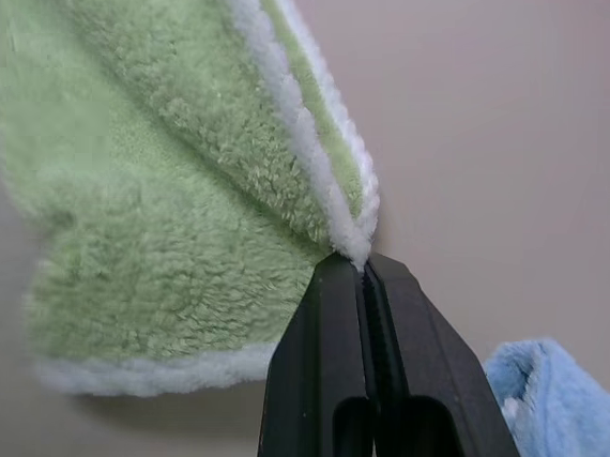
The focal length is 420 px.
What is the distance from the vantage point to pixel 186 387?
8.6 cm

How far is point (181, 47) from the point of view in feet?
0.323

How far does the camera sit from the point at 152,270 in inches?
3.51

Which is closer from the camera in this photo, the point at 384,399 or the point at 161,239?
the point at 384,399

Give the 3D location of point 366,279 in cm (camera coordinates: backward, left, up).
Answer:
(-8.2, -1.2, -1.0)

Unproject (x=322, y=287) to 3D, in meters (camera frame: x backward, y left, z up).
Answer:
(-0.077, -0.003, -0.011)

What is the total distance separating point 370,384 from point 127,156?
75 mm

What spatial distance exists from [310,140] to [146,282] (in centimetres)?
4.6

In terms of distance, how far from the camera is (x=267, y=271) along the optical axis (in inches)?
3.71

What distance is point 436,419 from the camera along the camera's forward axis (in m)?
0.059

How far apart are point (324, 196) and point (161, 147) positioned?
0.143ft

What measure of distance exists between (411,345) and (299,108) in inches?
2.27

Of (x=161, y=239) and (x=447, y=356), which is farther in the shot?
(x=161, y=239)

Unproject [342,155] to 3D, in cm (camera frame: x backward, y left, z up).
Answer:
(-9.9, -0.9, 1.7)

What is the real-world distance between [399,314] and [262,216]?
0.041 m

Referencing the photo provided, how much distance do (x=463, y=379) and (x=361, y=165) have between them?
0.180 ft

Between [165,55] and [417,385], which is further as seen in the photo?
[165,55]

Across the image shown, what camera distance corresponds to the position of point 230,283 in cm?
9.3

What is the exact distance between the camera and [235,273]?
0.094 meters

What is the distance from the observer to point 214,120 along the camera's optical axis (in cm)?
9.7

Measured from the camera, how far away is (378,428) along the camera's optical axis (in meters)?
0.064
